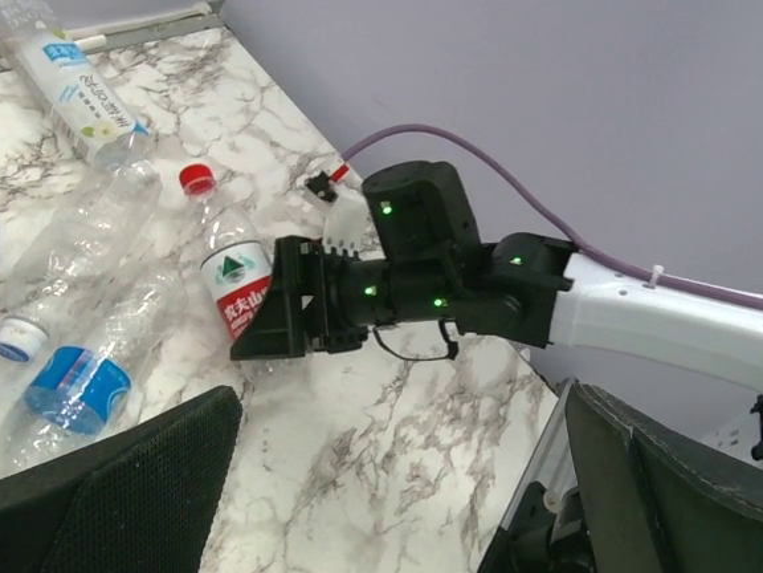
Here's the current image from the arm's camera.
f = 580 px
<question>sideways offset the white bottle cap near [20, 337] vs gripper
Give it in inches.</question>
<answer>It's 11.6 in left.</answer>
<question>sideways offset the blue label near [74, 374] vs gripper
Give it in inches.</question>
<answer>It's 9.9 in left.</answer>
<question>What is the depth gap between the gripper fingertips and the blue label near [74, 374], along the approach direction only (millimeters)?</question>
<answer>Approx. 161 mm.</answer>
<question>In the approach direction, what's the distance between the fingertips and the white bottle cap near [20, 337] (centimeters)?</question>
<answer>18.6 cm or so.</answer>
